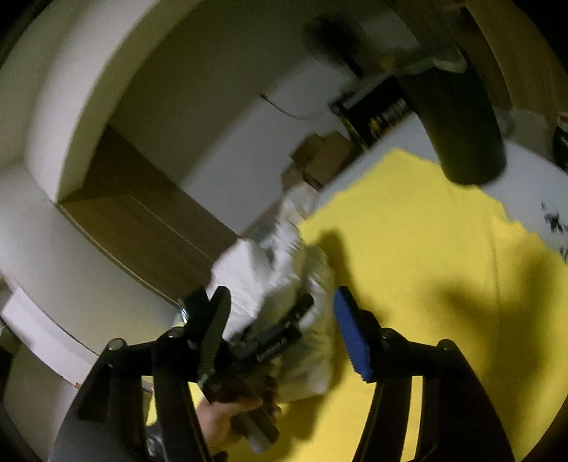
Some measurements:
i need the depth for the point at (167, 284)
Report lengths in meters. 1.20
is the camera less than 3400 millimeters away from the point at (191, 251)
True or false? true
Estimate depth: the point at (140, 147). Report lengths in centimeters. 170
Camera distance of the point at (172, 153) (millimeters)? 1775
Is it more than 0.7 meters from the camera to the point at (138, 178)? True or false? true
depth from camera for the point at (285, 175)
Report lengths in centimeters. 157
